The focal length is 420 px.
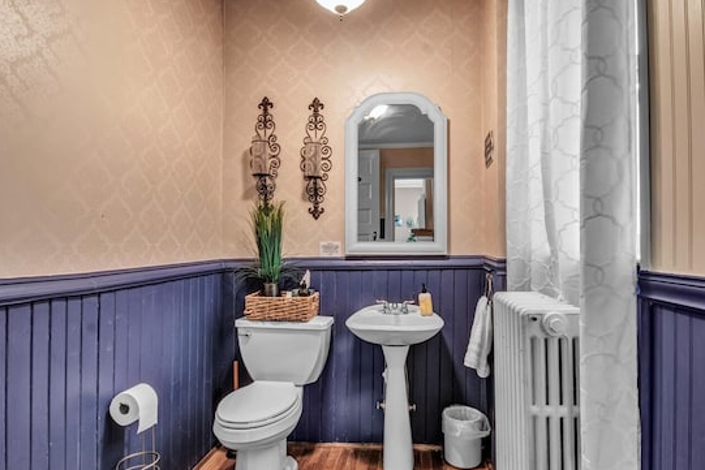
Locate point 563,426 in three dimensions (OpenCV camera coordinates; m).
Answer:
(0.64, 0.59, 1.31)

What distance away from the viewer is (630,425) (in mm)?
976

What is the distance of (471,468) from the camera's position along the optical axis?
87.1 inches

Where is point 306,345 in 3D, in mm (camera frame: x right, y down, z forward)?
(-242, 579, 2174)

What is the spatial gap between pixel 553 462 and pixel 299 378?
4.10 feet

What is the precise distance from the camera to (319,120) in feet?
8.31

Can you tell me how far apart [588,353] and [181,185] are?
1.90 metres

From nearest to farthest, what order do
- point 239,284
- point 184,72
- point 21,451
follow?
point 21,451 < point 184,72 < point 239,284

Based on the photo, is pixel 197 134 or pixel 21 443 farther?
pixel 197 134

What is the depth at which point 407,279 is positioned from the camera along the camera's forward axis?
8.05 ft

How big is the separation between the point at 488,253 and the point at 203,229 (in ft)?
5.25

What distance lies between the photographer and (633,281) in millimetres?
984

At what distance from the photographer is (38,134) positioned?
1.28m

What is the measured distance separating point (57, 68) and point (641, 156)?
5.63 feet

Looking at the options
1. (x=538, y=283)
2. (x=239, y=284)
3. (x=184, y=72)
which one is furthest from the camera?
(x=239, y=284)

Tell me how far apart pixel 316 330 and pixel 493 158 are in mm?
1258

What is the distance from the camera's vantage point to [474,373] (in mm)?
2402

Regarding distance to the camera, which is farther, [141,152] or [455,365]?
[455,365]

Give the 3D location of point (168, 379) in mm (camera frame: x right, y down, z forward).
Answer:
(-868, 681, 1921)

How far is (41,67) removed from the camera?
1.27 meters

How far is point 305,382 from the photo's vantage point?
2.18 meters

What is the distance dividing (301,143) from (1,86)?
1.57 meters
